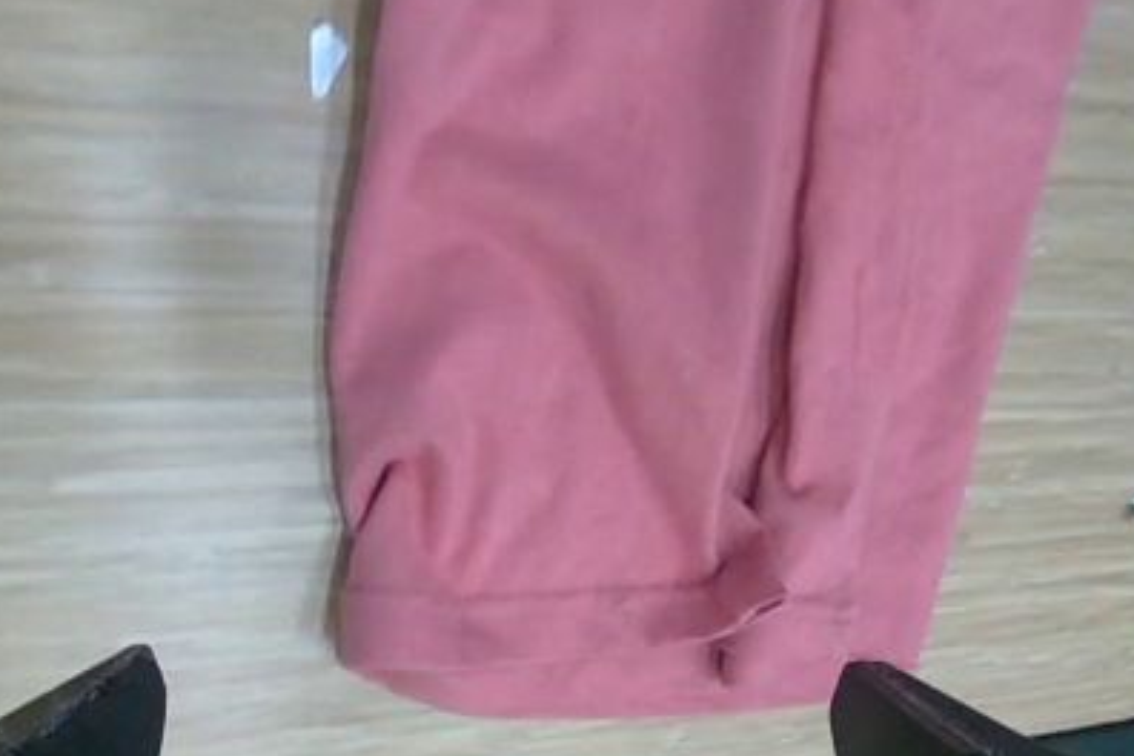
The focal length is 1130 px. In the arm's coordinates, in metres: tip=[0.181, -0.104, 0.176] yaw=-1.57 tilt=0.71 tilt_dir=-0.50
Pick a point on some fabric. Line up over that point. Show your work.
Fabric: pixel (717, 104)
Spot straight below the gripper: (272, 452)
Offset right in the image: about 0.127 m
Offset up in the image: about 0.091 m
Image right, in the arm's axes = (cos(yaw), sin(yaw)) = (cos(-1.57), sin(-1.57)) = (0.001, -1.000)
Image up, in the arm's axes = (-sin(yaw), cos(yaw)) = (1.000, 0.001)
Move = offset right * image right + offset up * image up = 0.127 * (0.001, -1.000) + 0.091 * (1.000, 0.001) = (0.091, -0.127) m
New position = tip + move = (0.181, -0.104) + (0.091, -0.127) = (0.272, -0.231) m
Length of the move = sqrt(0.091^2 + (-0.127)^2) = 0.156 m
Lined up to begin with (within 0.02 m)? 0.156 >= 0.02, so no
